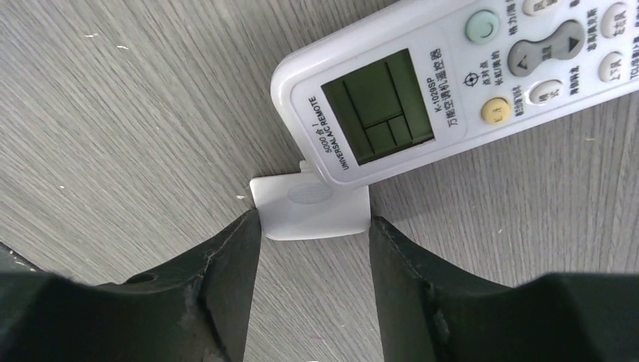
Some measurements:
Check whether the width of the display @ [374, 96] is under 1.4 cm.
no
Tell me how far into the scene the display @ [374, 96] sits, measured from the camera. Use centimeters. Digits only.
9
